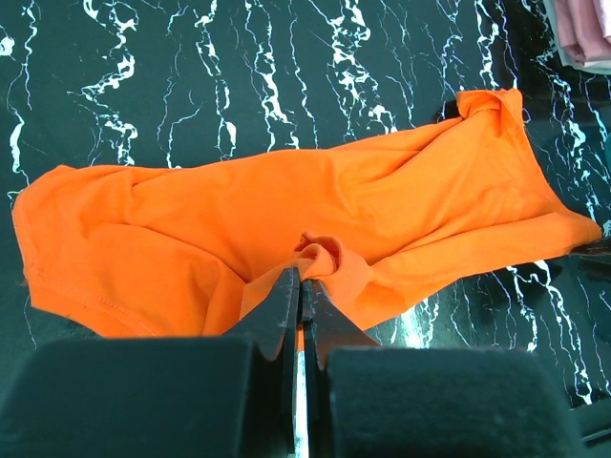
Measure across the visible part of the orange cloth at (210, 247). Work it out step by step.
Actual size ≈ 58.5 cm
Endpoints: (28, 281), (547, 186)
Apparent size = √((547 − 28)² + (281 − 186)²) = 528 px
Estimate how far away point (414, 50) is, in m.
0.490
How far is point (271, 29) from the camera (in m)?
0.439
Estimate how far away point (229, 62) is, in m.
0.414
